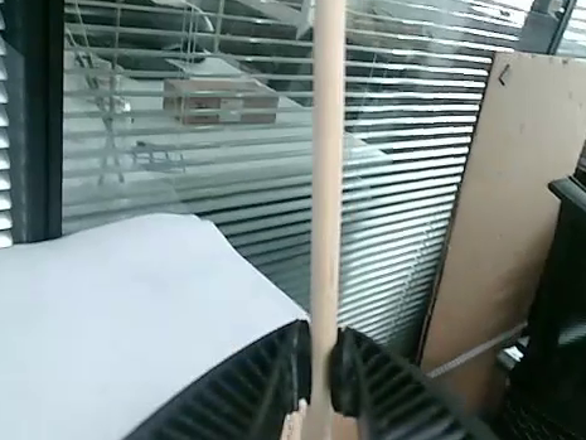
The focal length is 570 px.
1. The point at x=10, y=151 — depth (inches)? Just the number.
23.6
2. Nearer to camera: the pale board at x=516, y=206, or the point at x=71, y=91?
point at x=71, y=91
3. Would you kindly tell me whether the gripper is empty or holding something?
The gripper is holding something between its fingers.
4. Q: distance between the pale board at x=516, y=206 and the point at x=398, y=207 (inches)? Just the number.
11.9
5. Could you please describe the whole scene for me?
A dark gripper is holding a pale wooden rod in front of a window with horizontal blinds. A large white surface lies at the lower left, and a tan board stands on the right next to something black. A cardboard-coloured box is visible in or through the glass.
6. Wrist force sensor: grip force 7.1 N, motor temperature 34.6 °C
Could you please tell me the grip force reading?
7.1 N
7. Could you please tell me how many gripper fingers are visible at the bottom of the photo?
Two fingers
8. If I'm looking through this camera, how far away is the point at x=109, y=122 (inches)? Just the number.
26.5
